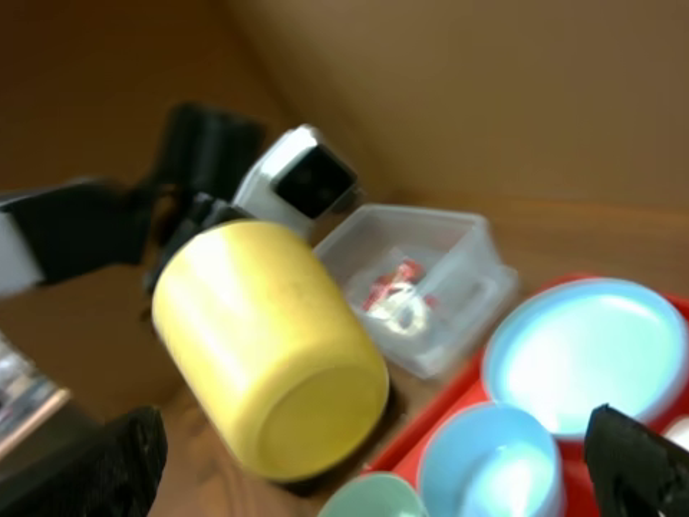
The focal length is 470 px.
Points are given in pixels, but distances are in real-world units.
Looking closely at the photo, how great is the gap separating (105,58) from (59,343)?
45.9cm

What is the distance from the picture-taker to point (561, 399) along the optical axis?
0.41 m

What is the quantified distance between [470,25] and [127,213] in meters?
0.47

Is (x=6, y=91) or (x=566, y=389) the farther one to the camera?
(x=6, y=91)

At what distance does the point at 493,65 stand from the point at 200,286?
0.53 metres

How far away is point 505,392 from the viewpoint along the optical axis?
454mm

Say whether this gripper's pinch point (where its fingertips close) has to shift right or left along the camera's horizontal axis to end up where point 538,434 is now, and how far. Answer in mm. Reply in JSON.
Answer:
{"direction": "right", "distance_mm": 154}

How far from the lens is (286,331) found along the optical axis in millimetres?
161

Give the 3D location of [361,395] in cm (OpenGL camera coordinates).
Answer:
(0.7, -5.1, -17.2)

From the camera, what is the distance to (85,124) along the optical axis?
761 mm

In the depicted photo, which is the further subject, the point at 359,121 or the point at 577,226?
the point at 359,121

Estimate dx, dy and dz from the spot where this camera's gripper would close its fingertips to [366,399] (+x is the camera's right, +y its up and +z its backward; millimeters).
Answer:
(2, -18, -80)

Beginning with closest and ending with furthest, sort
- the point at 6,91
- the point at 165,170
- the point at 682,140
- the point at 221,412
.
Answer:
the point at 221,412 < the point at 165,170 < the point at 682,140 < the point at 6,91

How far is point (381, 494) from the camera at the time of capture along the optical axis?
1.363ft

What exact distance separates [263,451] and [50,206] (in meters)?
0.22

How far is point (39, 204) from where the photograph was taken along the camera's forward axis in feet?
0.94

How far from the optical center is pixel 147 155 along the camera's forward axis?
81.0 cm

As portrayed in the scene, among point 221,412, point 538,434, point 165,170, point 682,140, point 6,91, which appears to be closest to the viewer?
point 221,412

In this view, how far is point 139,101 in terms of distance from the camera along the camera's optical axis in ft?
2.59

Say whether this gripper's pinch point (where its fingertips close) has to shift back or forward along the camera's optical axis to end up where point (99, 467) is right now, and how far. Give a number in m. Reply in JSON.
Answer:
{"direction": "back", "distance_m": 0.019}

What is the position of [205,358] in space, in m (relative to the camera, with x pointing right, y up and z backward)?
(-0.049, -0.035, -0.169)

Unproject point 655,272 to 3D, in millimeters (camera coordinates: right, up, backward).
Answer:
(326, -14, -464)

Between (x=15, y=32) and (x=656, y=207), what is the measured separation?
903mm

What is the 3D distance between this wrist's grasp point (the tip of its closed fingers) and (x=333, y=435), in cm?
8.8

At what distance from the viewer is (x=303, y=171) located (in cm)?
27.0

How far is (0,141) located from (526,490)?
826 millimetres

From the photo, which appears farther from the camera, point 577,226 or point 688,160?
point 577,226
